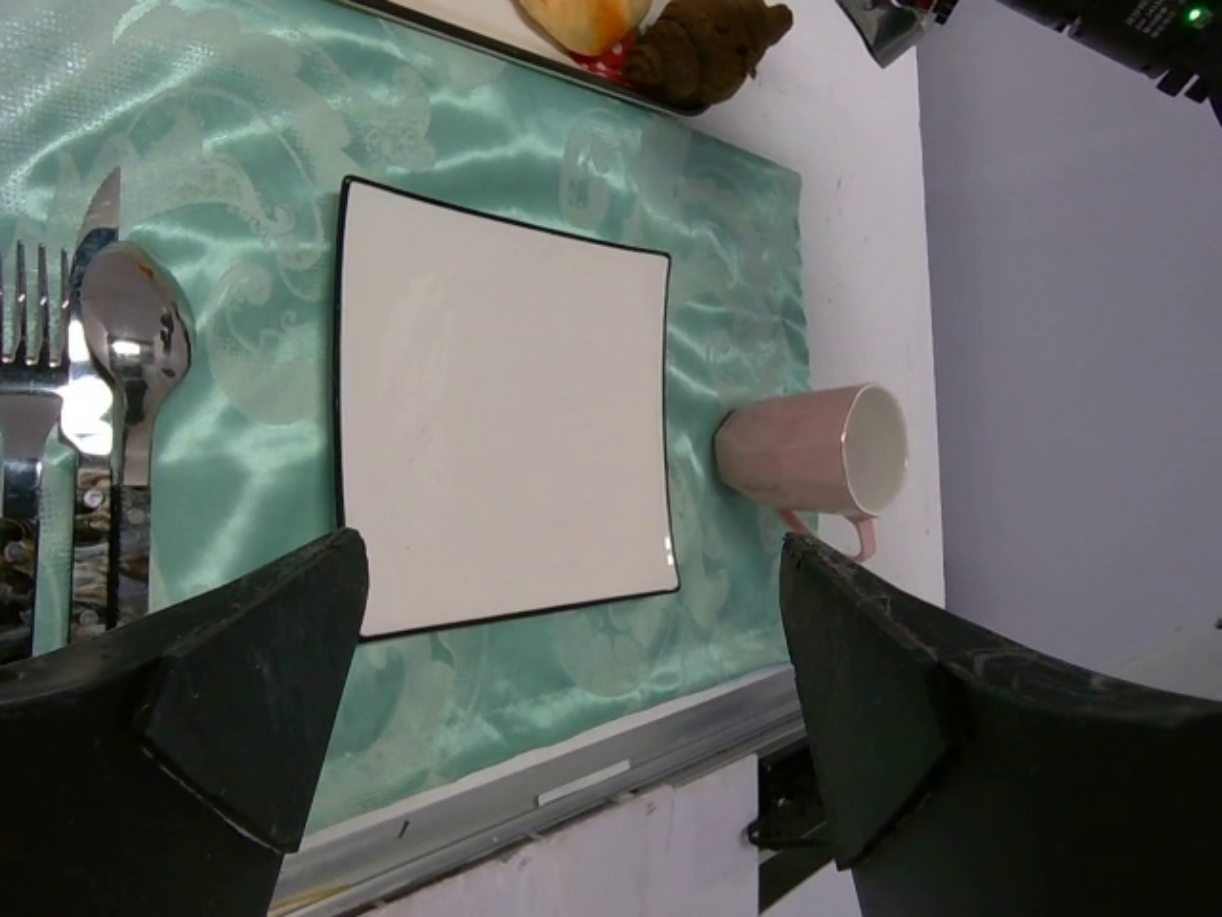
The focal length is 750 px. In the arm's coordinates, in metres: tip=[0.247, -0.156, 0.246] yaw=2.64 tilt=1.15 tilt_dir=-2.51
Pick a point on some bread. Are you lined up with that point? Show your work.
Bread: at (592, 37)
Going straight down, the gripper lands at: (219, 538)
Offset right in the picture: about 0.181 m
Offset up in the picture: about 0.293 m
Picture right, in the arm's axes = (cos(yaw), sin(yaw)) = (cos(2.64), sin(2.64)) = (-0.877, 0.481)
Picture up, in the arm's axes = (-sin(yaw), cos(yaw)) = (-0.481, -0.877)
Move = offset right * picture right + offset up * picture up = 0.181 * (-0.877, 0.481) + 0.293 * (-0.481, -0.877) = (-0.300, -0.170) m
New position = tip + move = (0.247, -0.156) + (-0.300, -0.170) = (-0.053, -0.326) m
Length of the move = sqrt((-0.300)^2 + (-0.170)^2) = 0.345 m
Lined up (within 0.02 m)? 0.345 >= 0.02, so no
